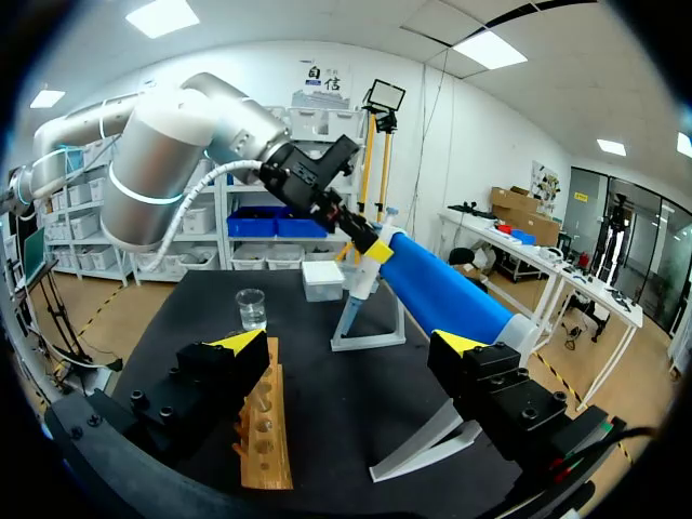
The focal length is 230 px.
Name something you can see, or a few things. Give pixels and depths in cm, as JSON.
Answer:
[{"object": "rack", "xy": [264, 434], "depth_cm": 18.4}]

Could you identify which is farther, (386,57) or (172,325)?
(386,57)

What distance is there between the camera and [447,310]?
0.194m

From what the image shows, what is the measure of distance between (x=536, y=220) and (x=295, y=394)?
10.308ft

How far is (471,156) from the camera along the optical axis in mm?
2567

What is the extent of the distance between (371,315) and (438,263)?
37.2 cm

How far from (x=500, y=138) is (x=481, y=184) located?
844 millimetres

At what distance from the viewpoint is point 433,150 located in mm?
2431

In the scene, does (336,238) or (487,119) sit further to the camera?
(487,119)

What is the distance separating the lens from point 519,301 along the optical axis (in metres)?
2.112

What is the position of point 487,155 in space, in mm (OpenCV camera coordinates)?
(1936, -1385, 2609)

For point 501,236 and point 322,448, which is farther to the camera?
point 501,236

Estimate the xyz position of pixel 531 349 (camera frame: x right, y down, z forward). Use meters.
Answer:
(0.133, 0.072, 0.117)

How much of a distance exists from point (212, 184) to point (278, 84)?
1.219 metres

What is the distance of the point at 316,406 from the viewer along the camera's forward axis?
315mm

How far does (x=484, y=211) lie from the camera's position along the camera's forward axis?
114.87 inches

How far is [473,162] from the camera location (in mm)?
2605

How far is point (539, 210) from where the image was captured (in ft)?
10.439
